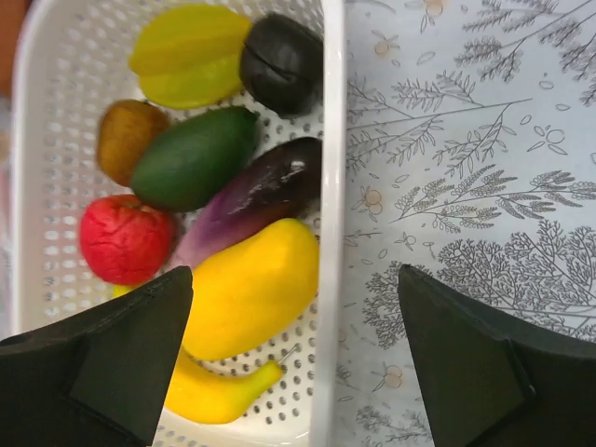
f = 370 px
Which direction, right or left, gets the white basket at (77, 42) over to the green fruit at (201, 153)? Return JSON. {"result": "right"}
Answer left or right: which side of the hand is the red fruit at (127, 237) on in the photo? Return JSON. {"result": "left"}
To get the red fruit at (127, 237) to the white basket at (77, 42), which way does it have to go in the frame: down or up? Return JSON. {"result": "up"}
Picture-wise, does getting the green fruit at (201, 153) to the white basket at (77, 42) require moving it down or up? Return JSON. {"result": "up"}
